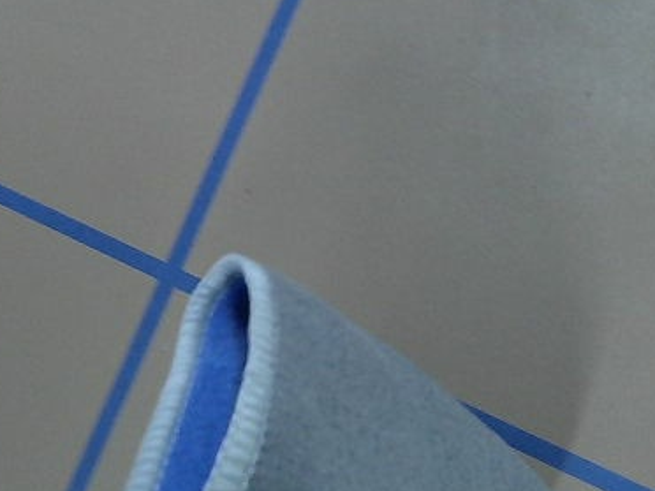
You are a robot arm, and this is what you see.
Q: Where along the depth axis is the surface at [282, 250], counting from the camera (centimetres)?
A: approximately 41.9 centimetres
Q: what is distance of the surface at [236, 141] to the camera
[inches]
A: approximately 16.8 inches
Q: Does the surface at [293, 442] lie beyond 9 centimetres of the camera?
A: yes
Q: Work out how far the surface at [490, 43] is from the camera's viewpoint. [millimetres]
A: approximately 411 millimetres
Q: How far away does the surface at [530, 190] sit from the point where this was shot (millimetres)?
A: approximately 402 millimetres
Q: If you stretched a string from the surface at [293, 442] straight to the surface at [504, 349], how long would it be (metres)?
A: approximately 0.257 metres
